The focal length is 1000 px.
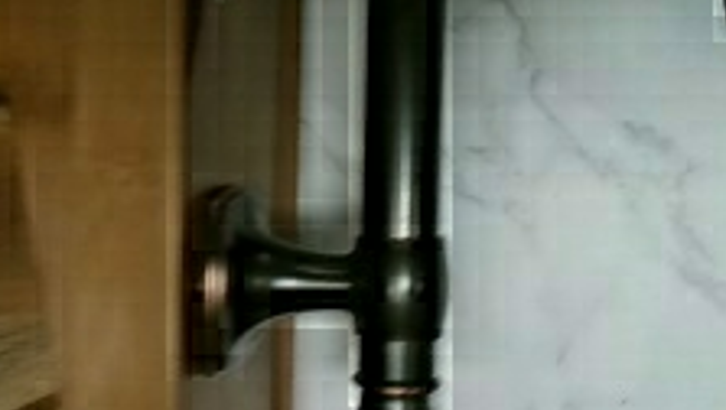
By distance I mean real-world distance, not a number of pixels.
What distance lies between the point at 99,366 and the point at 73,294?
1.8cm

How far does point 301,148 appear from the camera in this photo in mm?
354

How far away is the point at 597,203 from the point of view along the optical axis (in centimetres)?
34.3

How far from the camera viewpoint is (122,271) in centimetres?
23.7

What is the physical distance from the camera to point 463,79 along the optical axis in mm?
347

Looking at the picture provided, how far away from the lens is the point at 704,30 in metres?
0.333

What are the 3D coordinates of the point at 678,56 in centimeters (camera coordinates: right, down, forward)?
(10.1, -4.8, 33.5)

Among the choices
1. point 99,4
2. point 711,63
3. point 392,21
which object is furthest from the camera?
point 711,63

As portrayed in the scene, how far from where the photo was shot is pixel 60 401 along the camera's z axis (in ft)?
0.792

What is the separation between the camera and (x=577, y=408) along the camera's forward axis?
1.145 ft

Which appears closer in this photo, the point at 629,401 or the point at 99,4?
the point at 99,4

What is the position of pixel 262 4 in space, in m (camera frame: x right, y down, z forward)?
(-0.031, -0.061, 0.304)

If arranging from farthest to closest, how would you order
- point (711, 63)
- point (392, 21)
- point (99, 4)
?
point (711, 63) > point (392, 21) > point (99, 4)

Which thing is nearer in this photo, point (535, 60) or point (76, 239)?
point (76, 239)

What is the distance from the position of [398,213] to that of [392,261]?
0.013 meters

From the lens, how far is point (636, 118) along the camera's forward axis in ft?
1.111

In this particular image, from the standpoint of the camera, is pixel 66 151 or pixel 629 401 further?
pixel 629 401

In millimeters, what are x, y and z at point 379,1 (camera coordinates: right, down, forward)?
(4, -54, 268)

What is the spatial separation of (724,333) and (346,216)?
0.423ft

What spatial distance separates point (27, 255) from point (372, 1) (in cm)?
11.2

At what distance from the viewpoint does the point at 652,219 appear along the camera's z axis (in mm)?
340

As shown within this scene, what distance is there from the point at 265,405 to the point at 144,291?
0.108 meters

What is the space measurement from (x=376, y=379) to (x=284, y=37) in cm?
12.6
